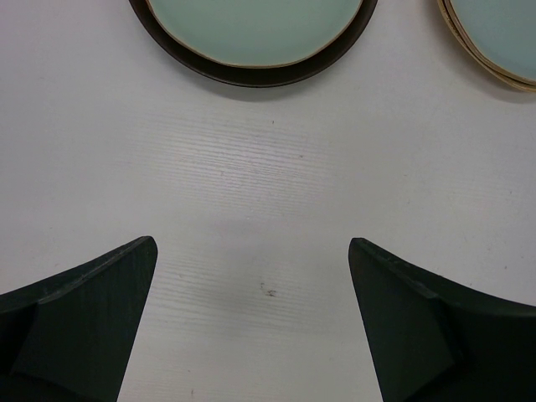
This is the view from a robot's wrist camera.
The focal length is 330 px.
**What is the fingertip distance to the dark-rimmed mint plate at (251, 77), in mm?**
I estimate 176 mm.

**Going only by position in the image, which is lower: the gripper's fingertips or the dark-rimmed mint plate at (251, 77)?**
The gripper's fingertips are lower in the image.

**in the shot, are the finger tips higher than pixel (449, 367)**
Yes.

